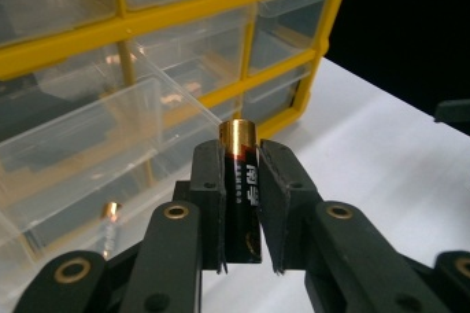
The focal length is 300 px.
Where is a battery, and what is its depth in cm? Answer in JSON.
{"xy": [237, 131], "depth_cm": 9.6}
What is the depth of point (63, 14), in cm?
16.7
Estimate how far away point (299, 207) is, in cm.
7.4
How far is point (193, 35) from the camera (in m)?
0.220
